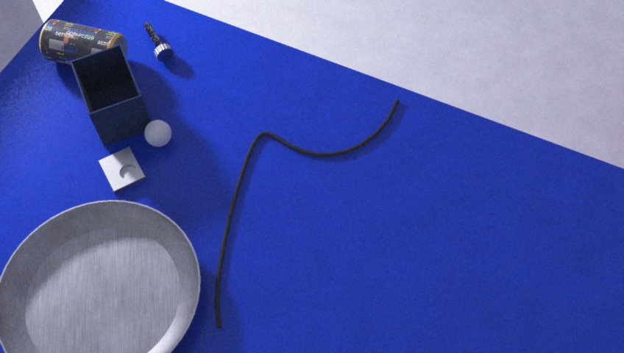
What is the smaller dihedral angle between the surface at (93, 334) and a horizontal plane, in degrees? 0
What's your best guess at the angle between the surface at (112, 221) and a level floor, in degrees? 34
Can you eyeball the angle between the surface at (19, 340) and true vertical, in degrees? 54
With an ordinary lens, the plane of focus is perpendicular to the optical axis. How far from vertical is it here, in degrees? 59
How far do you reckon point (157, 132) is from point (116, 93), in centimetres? 13
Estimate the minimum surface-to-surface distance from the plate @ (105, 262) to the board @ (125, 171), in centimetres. 3
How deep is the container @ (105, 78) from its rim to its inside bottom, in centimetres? 8
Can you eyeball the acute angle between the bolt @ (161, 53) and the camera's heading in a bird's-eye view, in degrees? 26
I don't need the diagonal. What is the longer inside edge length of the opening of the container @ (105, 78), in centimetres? 10
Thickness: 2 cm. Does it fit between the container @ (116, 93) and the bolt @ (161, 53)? yes
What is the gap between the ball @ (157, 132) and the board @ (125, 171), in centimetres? 3
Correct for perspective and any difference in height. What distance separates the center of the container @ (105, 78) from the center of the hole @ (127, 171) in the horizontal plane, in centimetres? 12
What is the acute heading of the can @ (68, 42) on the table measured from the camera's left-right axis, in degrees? 16
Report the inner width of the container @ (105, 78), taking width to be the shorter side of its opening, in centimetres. 7
